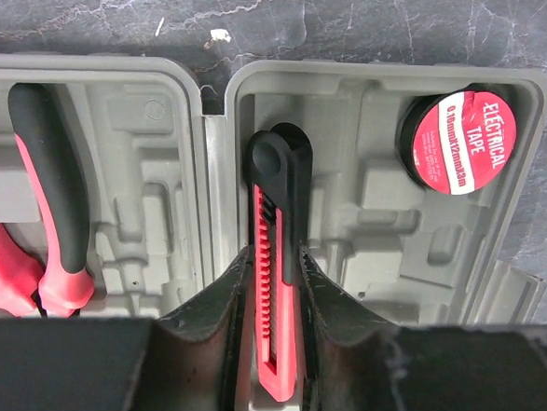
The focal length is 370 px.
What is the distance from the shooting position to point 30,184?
15.0 cm

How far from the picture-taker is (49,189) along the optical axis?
14.9 centimetres

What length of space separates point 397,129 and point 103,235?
5.53 inches

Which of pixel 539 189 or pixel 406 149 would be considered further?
pixel 539 189

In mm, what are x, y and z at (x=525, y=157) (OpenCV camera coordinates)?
(109, -21, 156)

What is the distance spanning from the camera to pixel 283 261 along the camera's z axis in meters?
0.161

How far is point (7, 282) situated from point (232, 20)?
0.154 meters

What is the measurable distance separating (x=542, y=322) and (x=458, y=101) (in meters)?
0.166

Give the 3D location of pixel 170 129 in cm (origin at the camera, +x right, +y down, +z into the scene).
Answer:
(-4.2, -3.1, 15.0)

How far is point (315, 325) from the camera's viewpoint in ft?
0.242

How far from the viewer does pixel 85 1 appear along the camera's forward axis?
0.452 ft

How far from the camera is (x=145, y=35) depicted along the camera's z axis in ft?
0.470

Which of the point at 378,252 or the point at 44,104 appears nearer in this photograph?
the point at 44,104

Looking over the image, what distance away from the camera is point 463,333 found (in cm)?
3.3

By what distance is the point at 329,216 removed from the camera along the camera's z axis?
0.170 metres

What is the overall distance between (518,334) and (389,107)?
133mm

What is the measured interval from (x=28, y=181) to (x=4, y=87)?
0.133ft

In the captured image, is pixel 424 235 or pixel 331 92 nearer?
pixel 331 92

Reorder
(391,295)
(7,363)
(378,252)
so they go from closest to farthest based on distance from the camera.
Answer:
(7,363) < (378,252) < (391,295)

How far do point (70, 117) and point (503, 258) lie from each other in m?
0.223

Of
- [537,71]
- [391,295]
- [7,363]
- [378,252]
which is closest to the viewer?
[7,363]

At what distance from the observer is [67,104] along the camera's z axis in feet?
0.492

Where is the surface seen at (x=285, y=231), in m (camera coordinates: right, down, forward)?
(0.005, 0.011, 0.152)
